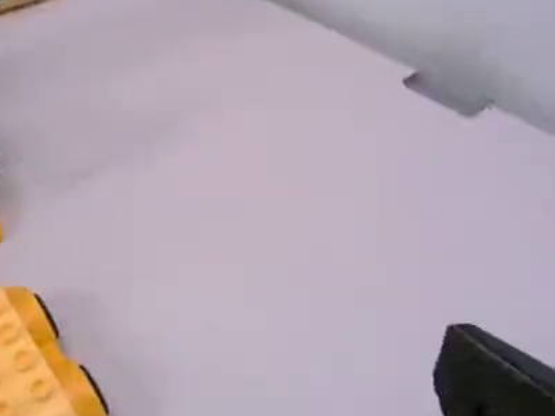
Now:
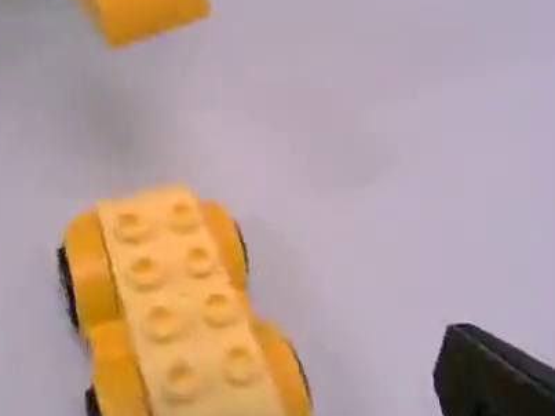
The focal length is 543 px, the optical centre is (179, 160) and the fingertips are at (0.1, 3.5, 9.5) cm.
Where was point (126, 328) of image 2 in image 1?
out of view
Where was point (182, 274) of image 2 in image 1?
out of view
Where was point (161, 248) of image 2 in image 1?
out of view
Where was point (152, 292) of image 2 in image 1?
out of view
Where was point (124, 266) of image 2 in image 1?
out of view
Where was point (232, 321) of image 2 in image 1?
[34, 364]
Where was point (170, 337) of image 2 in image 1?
out of view
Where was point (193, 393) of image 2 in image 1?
out of view
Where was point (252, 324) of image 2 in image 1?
[49, 361]
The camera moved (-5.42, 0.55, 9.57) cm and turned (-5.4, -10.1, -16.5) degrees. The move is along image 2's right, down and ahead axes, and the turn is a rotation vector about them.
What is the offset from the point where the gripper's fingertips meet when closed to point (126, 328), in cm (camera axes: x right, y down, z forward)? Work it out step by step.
In image 1: out of view, so can't triangulate
Estimated depth ≈ 15.4 cm
Right of the camera = (x - centre x) * depth / focal length = (126 - 179) * 15.4 / 543 = -1.5 cm
Down from the camera = (y - centre y) * depth / focal length = (328 - 160) * 15.4 / 543 = 4.8 cm
Offset = (right, down, depth) - fingertips = (-1.5, 4.8, 15.4) - (0.1, 3.5, 9.5) = (-1.6, 1.3, 5.9) cm
Between the fingers? no
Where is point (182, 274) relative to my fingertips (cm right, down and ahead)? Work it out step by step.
In image 1: out of view, so can't triangulate
Estimated depth ≈ 15.6 cm
Right of the camera = (x - centre x) * depth / focal length = (182 - 179) * 15.6 / 543 = 0.1 cm
Down from the camera = (y - centre y) * depth / focal length = (274 - 160) * 15.6 / 543 = 3.3 cm
Offset = (right, down, depth) - fingertips = (0.1, 3.3, 15.6) - (0.1, 3.5, 9.5) = (0.0, -0.2, 6.1) cm
Between the fingers? no
